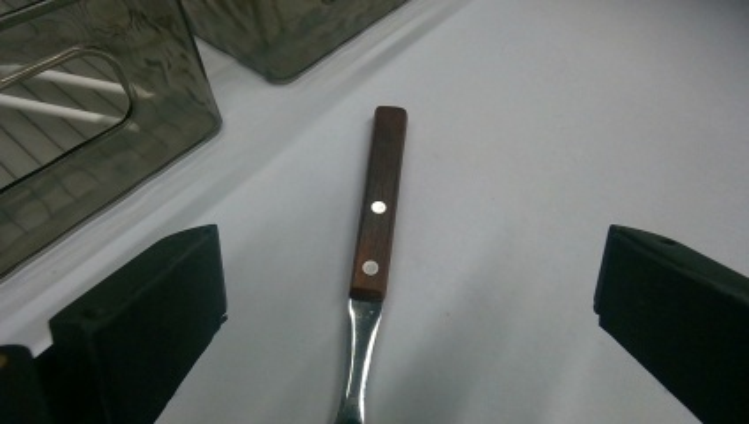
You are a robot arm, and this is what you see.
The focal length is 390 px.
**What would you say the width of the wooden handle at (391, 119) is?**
1.4 cm

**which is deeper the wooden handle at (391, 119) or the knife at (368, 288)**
the wooden handle

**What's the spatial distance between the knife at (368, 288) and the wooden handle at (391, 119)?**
8.6 cm

